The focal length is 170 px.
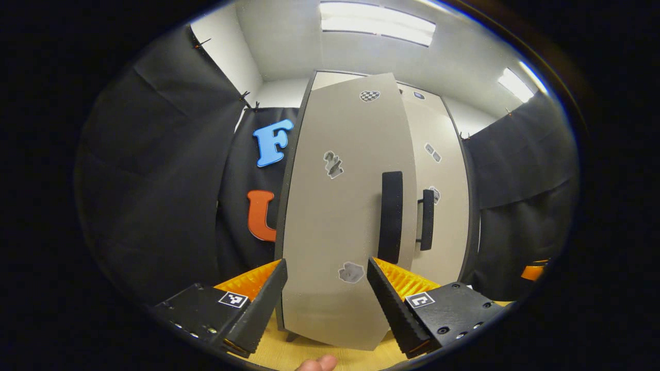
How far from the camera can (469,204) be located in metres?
0.353

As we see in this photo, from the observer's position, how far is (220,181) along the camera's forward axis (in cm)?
80.1

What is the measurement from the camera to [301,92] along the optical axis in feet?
5.174

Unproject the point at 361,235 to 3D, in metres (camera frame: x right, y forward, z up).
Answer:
(0.055, 0.265, -0.094)

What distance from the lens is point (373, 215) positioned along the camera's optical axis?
267 mm

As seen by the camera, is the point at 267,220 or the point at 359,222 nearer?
the point at 359,222

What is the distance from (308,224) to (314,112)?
1.010 feet

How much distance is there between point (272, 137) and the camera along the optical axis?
3.175ft

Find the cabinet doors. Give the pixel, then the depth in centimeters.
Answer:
[340,216], 28.8 centimeters

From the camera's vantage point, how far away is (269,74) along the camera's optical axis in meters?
1.549

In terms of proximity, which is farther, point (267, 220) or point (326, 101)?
point (267, 220)

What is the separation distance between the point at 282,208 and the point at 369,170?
0.643 ft

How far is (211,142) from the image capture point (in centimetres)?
68.0

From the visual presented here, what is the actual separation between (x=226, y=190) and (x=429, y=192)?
96.0cm

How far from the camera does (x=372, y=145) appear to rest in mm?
296

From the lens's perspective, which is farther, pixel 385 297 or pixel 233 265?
pixel 233 265

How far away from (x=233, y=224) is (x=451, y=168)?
1029 mm

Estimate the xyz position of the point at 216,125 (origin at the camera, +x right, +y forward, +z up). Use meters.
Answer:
(-0.627, 0.693, 0.387)

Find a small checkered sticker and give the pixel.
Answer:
(368, 96)
